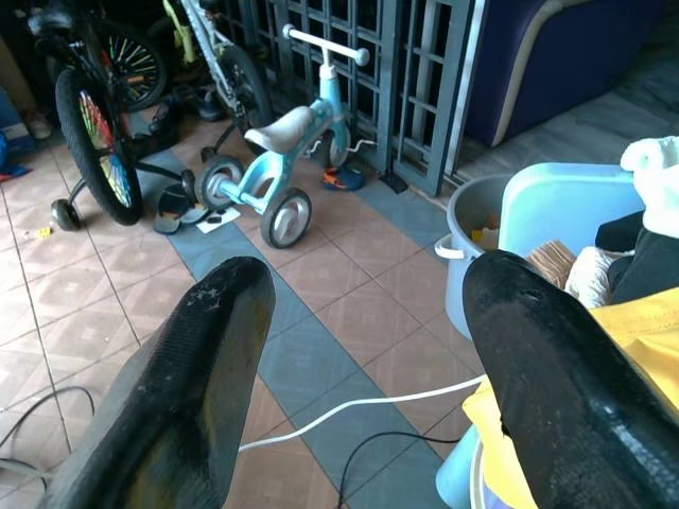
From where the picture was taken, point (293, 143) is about 1.056 meters away.
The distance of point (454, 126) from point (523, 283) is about 1.136 meters.
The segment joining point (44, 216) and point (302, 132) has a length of 0.759 meters.
